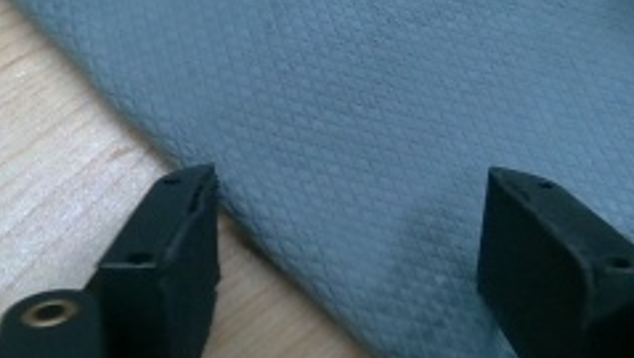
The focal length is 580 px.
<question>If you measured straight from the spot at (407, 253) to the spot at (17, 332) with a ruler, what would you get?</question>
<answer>My estimate is 6.1 cm.</answer>
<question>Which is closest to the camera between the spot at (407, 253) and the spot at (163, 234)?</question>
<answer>The spot at (163, 234) is nearer the lens.</answer>
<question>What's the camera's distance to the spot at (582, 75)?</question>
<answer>It's about 12.1 cm away.</answer>
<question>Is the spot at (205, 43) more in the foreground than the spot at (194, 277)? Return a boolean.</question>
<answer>false</answer>
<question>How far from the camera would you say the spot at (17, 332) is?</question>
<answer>Roughly 6.0 cm from the viewpoint.</answer>
